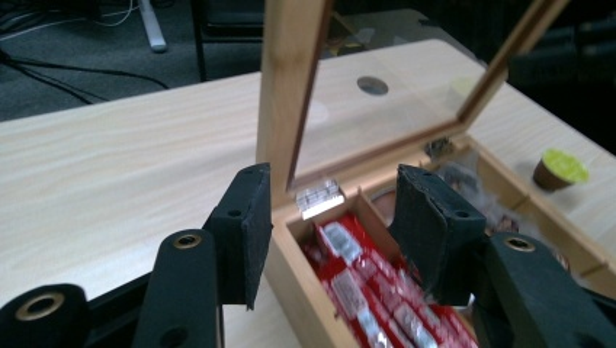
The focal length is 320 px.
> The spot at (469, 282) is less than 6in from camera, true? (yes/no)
Yes.
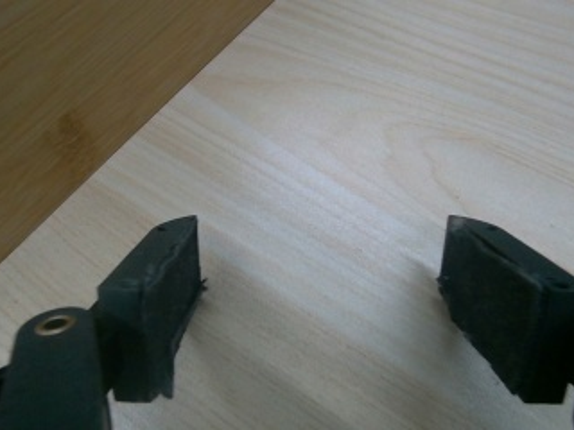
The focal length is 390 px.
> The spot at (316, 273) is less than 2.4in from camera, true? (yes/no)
No.
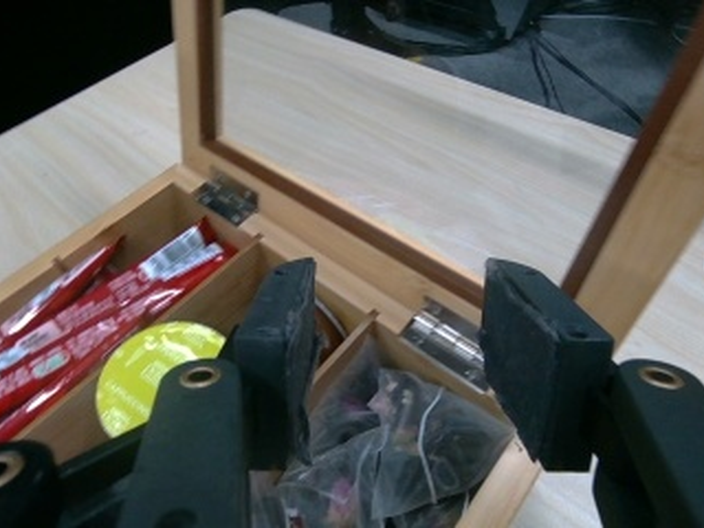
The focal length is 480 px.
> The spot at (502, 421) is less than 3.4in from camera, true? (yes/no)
No.
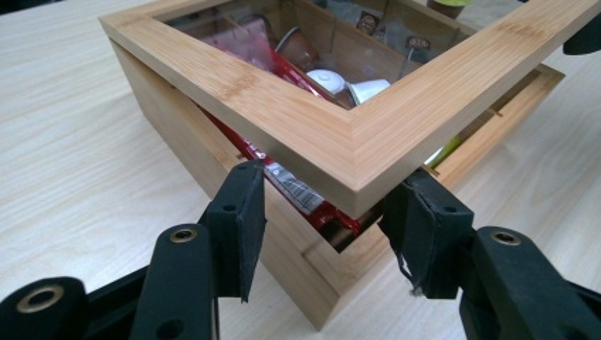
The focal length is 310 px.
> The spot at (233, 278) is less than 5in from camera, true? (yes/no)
Yes.
